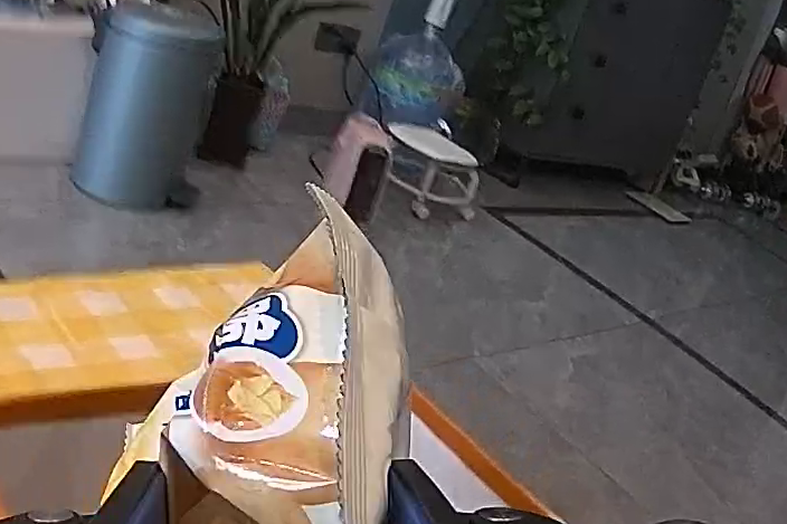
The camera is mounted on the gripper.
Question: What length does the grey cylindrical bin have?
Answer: 0.4 m

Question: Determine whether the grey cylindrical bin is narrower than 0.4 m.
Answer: yes

